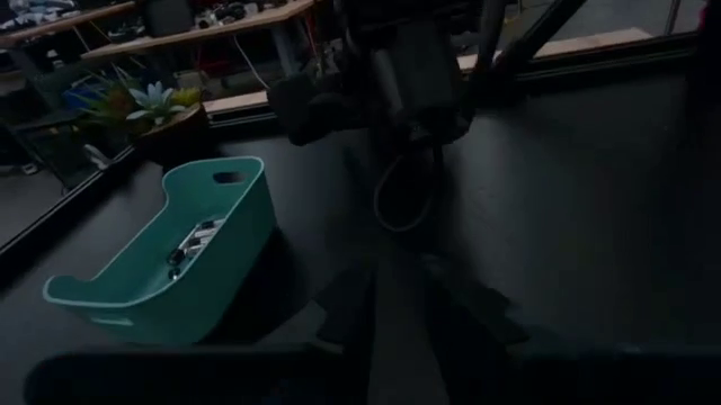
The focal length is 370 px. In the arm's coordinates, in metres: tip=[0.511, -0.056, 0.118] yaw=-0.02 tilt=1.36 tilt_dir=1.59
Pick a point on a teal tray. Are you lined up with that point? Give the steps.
Teal tray: at (153, 308)
Going straight down, the gripper lands: below the picture
Gap right in the picture ≈ -0.138 m
Gap up in the picture ≈ 0.055 m
Picture right, in the arm's axes = (cos(yaw), sin(yaw)) = (cos(-0.02), sin(-0.02)) = (1.000, -0.020)
Picture up, in the arm's axes = (-sin(yaw), cos(yaw)) = (0.020, 1.000)
Move = gap right × picture right + gap up × picture up = -0.138 × (1.000, -0.020) + 0.055 × (0.020, 1.000) = (-0.137, 0.058) m
Target = tip + move = (0.511, -0.056) + (-0.137, 0.058) = (0.374, 0.002) m
Length of the move = √((-0.137)² + 0.058²) = 0.149 m
Lined up (within 0.02 m)? 0.149 ≥ 0.02, so no
